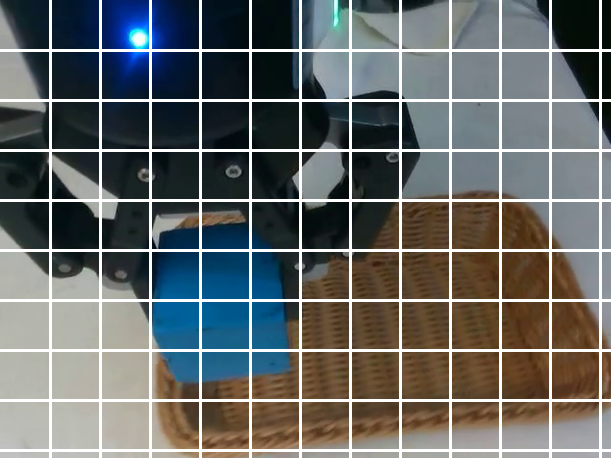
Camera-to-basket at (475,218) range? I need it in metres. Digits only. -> 0.481
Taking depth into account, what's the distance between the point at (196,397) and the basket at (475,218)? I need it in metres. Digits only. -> 0.262
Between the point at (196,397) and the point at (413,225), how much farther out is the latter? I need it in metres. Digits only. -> 0.089
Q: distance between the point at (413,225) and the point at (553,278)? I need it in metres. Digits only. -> 0.111
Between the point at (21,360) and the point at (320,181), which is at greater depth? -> point at (320,181)
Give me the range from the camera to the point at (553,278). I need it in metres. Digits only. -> 0.425
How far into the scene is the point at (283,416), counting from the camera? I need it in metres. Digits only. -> 0.410
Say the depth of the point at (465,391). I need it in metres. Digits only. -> 0.418
